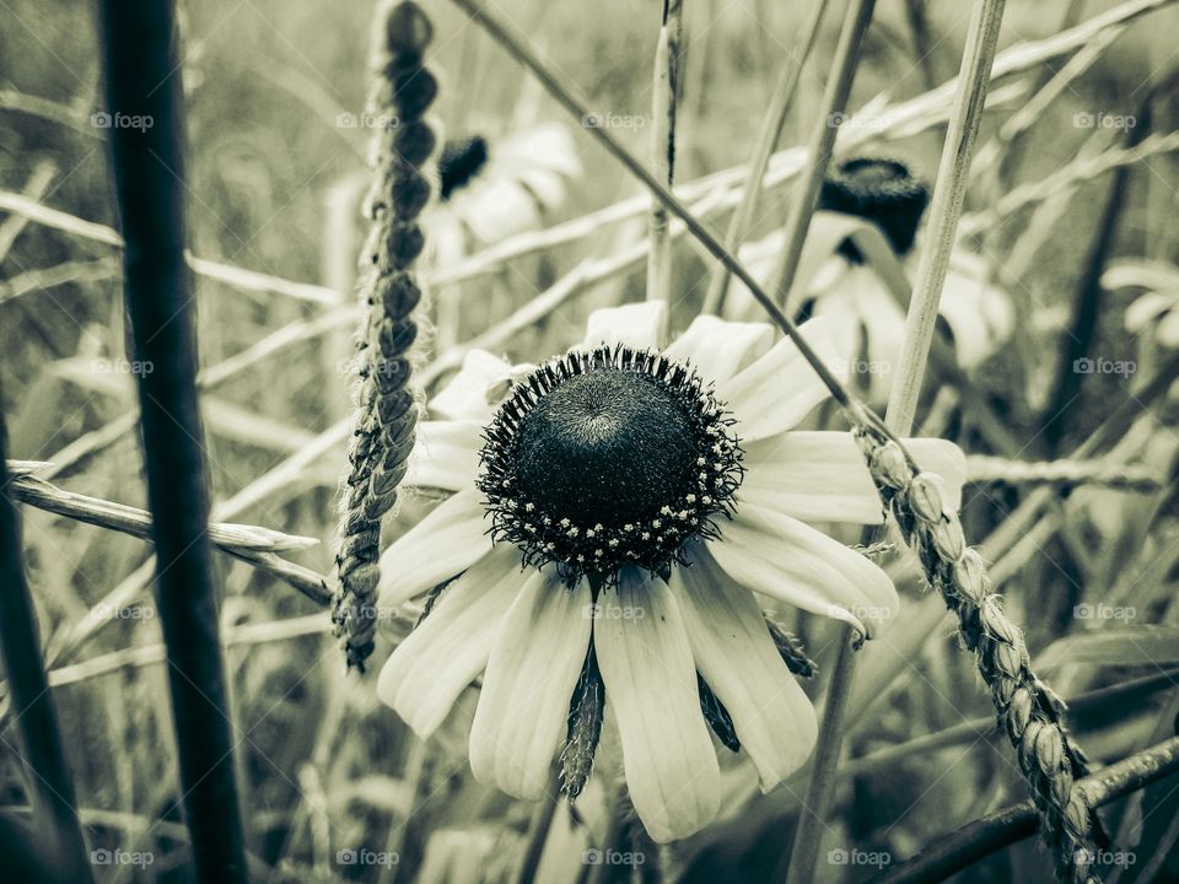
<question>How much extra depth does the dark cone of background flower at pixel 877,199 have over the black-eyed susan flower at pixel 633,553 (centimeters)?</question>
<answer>Around 8.8cm.</answer>
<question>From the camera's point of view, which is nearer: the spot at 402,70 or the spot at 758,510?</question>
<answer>The spot at 402,70.</answer>
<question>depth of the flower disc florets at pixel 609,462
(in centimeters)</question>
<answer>Around 10.2cm.</answer>
